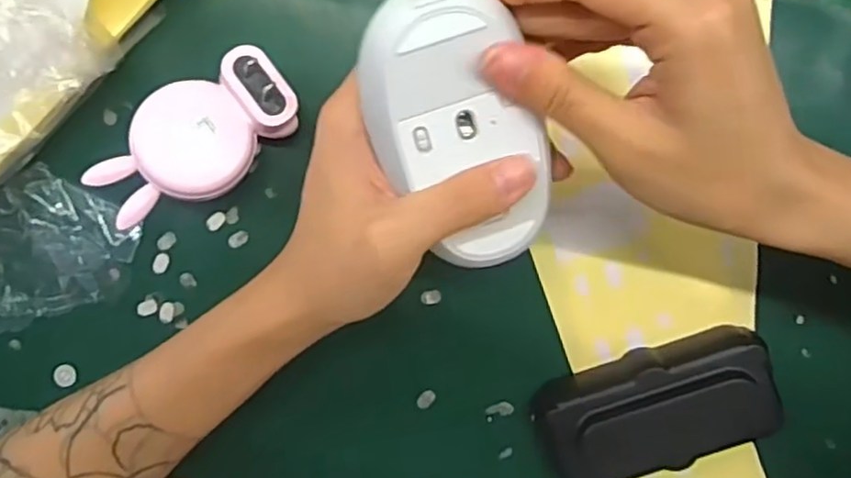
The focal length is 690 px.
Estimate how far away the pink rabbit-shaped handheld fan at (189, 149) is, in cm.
31.0
